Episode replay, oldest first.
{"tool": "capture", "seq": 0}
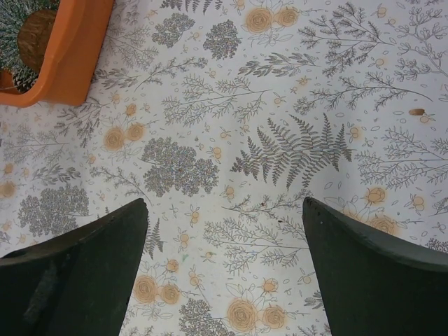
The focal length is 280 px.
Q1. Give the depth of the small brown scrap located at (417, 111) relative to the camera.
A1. 33 cm

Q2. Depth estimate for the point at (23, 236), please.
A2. 47 cm

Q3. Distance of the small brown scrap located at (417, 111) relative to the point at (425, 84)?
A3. 3 cm

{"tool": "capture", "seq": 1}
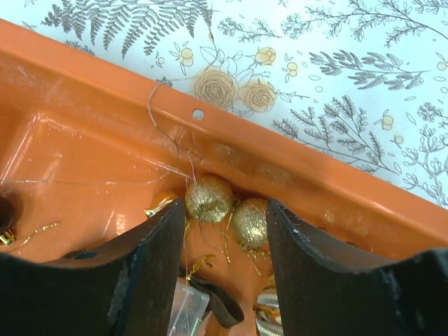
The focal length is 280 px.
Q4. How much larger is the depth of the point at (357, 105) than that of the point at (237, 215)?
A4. 4 cm

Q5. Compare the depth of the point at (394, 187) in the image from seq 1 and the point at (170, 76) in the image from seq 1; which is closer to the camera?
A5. the point at (394, 187) in the image from seq 1

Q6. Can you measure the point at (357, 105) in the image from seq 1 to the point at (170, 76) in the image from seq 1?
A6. 17 cm

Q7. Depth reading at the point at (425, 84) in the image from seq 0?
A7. 33 cm

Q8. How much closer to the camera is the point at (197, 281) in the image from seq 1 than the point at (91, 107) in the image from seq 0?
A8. 24 cm

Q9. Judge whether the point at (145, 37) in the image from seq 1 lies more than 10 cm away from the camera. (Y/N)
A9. Y

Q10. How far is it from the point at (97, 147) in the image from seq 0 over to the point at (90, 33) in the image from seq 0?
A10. 18 cm

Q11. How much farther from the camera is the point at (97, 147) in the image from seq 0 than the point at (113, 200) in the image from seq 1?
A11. 22 cm

